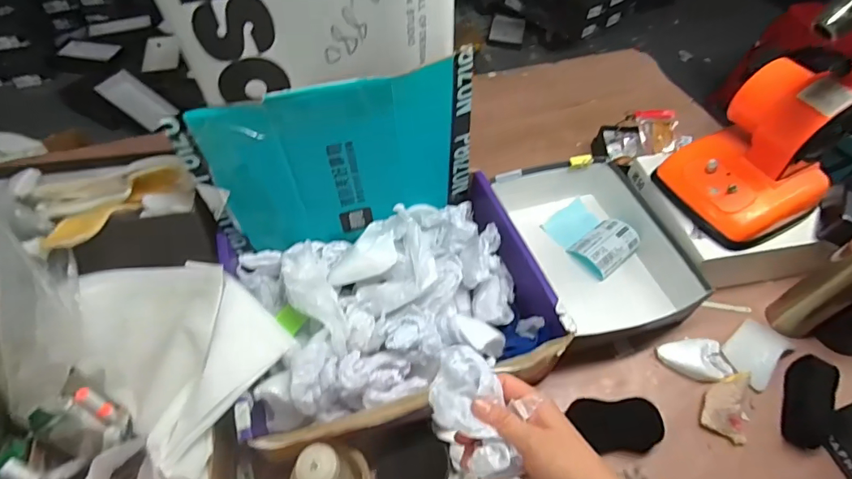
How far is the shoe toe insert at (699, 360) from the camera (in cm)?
71.2
